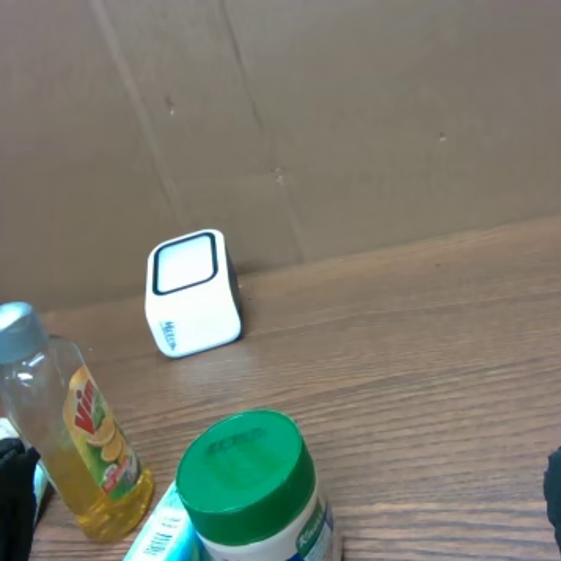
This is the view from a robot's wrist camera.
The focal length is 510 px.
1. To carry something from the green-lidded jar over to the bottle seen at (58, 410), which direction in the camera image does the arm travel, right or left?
Left.
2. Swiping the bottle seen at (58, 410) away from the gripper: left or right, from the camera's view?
Left.
